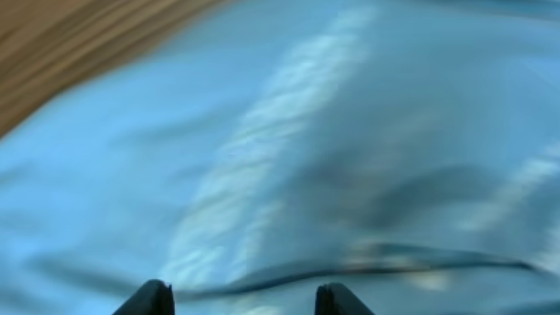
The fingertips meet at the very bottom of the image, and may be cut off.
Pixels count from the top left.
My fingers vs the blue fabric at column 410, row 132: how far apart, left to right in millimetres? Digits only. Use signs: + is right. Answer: 88
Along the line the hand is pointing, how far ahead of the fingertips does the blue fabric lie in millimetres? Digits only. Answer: 153
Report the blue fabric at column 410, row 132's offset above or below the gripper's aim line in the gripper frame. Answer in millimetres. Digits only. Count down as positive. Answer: 29
